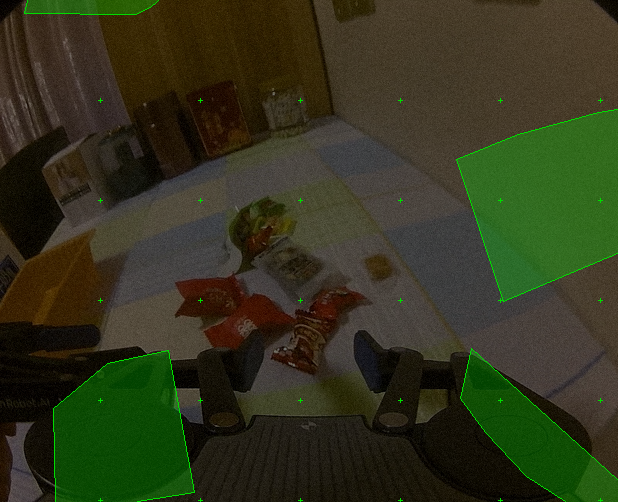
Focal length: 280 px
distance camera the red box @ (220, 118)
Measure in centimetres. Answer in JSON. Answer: {"answer_cm": 55.2}
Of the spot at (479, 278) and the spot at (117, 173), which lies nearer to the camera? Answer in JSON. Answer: {"answer": "spot at (479, 278)"}
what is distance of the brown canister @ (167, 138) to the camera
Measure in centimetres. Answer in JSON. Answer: {"answer_cm": 54.0}
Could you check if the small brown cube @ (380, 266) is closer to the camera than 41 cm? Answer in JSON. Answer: {"answer": true}
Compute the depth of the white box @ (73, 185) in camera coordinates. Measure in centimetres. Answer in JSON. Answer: {"answer_cm": 49.3}
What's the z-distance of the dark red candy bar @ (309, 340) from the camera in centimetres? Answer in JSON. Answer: {"answer_cm": 21.2}
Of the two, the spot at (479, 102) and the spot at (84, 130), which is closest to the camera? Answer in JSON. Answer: {"answer": "spot at (479, 102)"}
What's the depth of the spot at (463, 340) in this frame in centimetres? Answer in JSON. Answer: {"answer_cm": 19.6}
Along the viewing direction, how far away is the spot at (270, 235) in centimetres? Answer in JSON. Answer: {"answer_cm": 32.7}
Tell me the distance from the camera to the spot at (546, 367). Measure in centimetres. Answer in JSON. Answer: {"answer_cm": 15.5}
